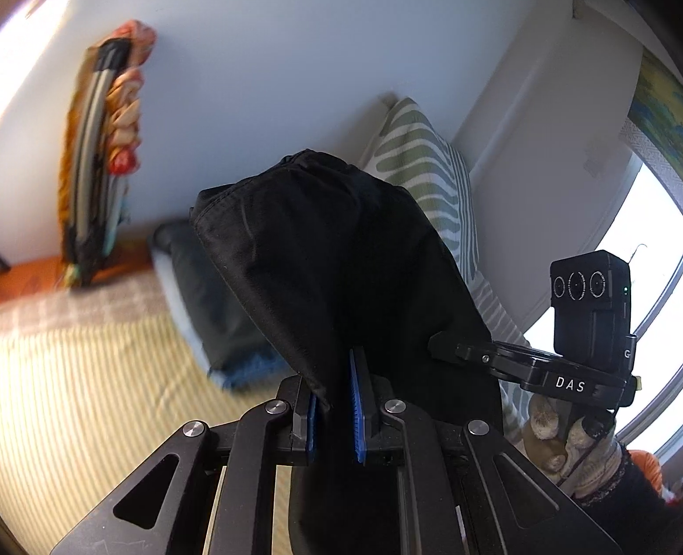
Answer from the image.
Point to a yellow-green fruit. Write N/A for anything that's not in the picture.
N/A
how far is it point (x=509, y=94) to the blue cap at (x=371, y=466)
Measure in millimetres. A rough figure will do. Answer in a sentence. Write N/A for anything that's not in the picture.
N/A
